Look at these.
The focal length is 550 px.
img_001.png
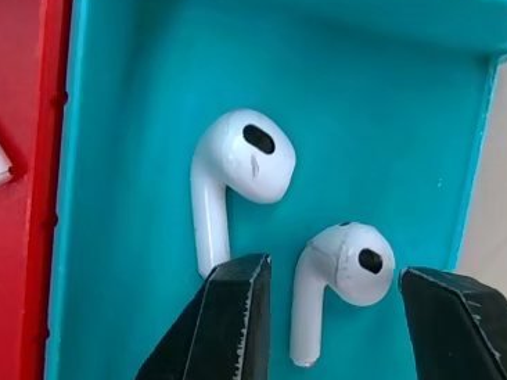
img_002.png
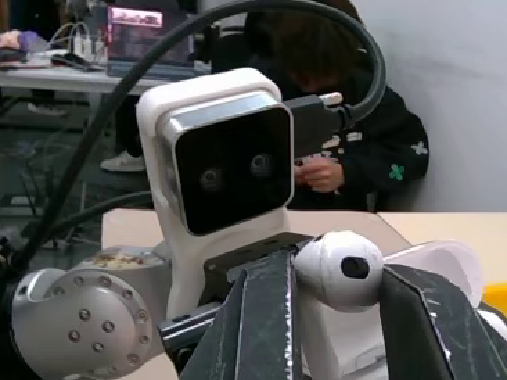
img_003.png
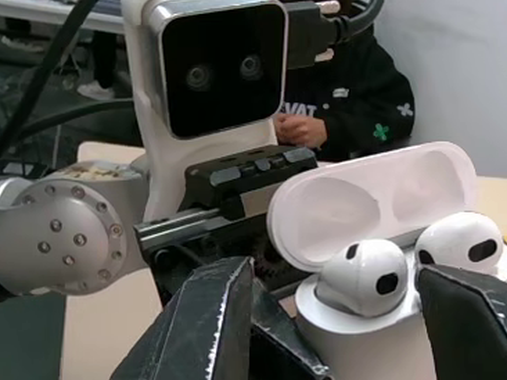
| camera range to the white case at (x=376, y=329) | 4 inches |
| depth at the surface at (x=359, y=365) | 4 inches |
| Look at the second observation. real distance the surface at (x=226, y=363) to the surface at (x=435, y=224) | 30 inches |
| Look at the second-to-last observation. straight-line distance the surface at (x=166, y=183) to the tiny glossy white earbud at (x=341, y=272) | 4 inches |
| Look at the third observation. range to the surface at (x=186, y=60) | 6 inches |
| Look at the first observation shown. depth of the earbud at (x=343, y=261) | 4 inches |
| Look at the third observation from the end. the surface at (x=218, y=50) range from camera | 4 inches |
